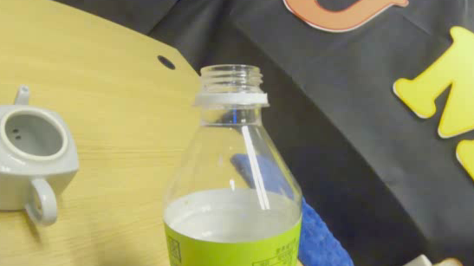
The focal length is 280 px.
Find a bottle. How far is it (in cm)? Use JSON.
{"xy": [234, 195], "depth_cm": 10.1}
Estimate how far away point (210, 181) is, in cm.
10.4
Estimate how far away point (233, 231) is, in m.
0.096
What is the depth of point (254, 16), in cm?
75.6
